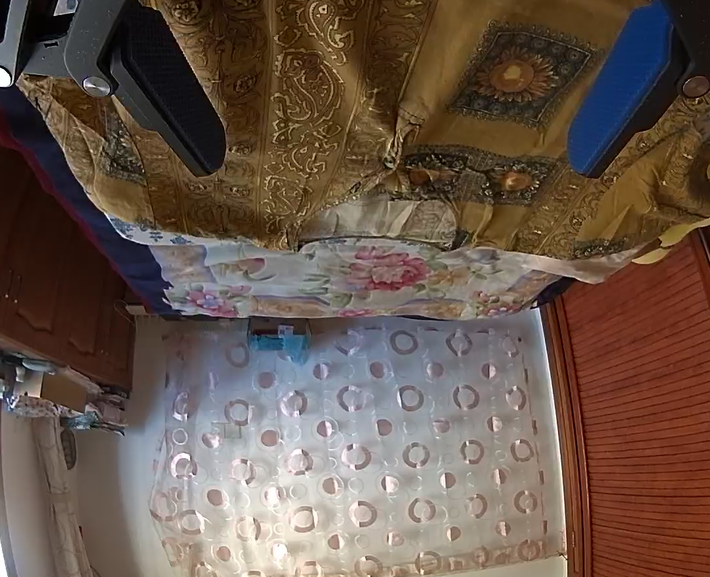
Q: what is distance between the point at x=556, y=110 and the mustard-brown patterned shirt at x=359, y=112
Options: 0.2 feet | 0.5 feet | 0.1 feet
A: 0.5 feet
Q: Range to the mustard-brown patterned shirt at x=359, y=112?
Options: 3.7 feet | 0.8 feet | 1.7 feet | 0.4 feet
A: 0.8 feet
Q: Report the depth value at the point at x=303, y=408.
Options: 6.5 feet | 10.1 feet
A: 6.5 feet
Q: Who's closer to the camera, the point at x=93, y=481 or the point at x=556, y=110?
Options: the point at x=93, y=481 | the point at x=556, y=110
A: the point at x=556, y=110
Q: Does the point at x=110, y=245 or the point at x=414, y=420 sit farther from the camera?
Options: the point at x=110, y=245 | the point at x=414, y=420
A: the point at x=414, y=420
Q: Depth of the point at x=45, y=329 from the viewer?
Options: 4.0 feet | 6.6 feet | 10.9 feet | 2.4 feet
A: 4.0 feet
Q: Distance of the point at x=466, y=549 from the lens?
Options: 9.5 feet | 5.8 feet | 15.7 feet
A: 5.8 feet
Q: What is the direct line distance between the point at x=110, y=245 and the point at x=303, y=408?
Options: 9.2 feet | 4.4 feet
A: 4.4 feet
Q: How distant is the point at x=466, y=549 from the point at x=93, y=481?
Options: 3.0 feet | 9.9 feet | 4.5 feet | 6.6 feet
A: 6.6 feet
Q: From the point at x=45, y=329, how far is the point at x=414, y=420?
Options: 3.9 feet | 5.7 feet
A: 5.7 feet
